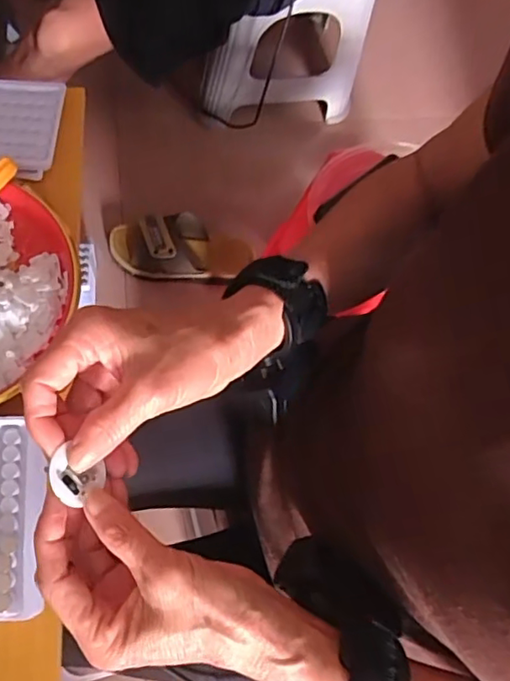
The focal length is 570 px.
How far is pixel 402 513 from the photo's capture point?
11.31 inches

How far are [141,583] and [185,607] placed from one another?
22 millimetres

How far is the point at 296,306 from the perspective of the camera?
0.330 meters

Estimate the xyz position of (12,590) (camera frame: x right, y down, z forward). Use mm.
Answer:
(-152, 157, 323)

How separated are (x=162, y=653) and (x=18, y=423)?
19.1cm

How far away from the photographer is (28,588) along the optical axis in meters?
0.329

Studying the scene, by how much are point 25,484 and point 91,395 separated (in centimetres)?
10.4

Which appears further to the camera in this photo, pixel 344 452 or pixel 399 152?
pixel 399 152

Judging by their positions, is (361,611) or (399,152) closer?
(361,611)

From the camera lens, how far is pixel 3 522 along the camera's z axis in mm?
338

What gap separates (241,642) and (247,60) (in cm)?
104.7

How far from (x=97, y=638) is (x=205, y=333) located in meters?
0.153

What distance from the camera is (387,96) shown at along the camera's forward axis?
1.991m

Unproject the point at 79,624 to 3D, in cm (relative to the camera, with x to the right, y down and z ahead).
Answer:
(-8.2, 13.2, 24.5)

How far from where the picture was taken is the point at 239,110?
3.847 ft

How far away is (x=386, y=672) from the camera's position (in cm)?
27.9

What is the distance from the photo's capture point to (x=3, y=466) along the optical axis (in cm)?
35.3

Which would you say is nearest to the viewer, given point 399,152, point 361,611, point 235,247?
point 361,611

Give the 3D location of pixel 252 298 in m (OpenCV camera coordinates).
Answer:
(-0.006, -0.021, 0.316)

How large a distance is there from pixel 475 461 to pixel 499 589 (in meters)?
0.049

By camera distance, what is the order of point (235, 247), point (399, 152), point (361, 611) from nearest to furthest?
point (361, 611) → point (399, 152) → point (235, 247)

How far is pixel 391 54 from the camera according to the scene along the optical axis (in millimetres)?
1895
